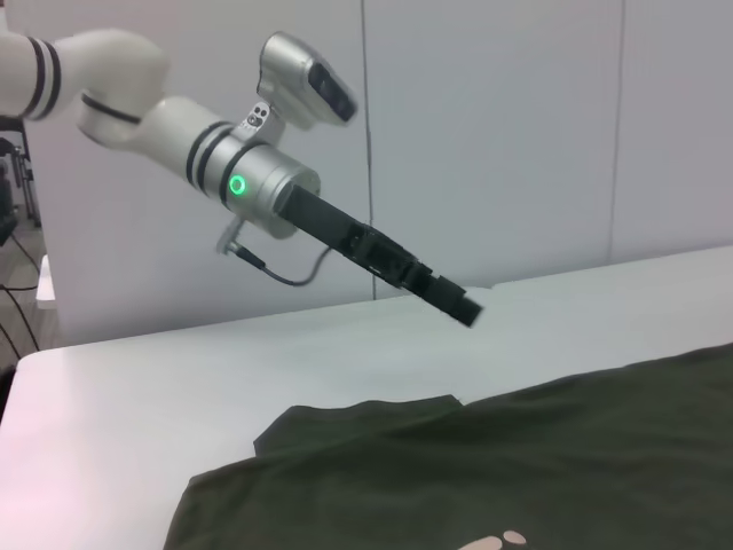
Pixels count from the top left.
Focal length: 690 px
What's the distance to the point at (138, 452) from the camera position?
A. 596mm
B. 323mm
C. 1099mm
A
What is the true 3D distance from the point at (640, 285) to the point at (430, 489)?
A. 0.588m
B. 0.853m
A
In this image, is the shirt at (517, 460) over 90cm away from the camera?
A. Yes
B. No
B
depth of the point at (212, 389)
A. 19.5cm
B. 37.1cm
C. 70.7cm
C
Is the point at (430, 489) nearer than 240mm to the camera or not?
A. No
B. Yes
A
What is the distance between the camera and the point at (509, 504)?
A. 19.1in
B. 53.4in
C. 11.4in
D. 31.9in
A
